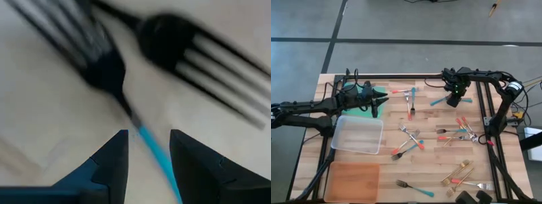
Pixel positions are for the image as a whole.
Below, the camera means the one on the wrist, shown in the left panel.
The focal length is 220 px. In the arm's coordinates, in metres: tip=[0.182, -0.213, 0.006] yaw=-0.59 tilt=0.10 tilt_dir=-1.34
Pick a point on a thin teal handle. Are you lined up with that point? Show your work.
Thin teal handle: at (155, 155)
Spot straight below the gripper: (149, 123)
Offset right in the picture ≈ 0.004 m
Offset up in the picture ≈ -0.024 m
Picture right, in the arm's axes = (cos(yaw), sin(yaw)) = (cos(-0.59), sin(-0.59)) = (0.831, -0.556)
Picture up, in the arm's axes = (-sin(yaw), cos(yaw)) = (0.556, 0.831)
Move = offset right × picture right + offset up × picture up = 0.004 × (0.831, -0.556) + (-0.024) × (0.556, 0.831) = (-0.010, -0.022) m
Target = tip + move = (0.182, -0.213) + (-0.010, -0.022) = (0.172, -0.235) m
Distance to move = √((-0.010)² + (-0.022)²) = 0.024 m
Lined up (within 0.02 m)? 0.024 ≥ 0.02, so no
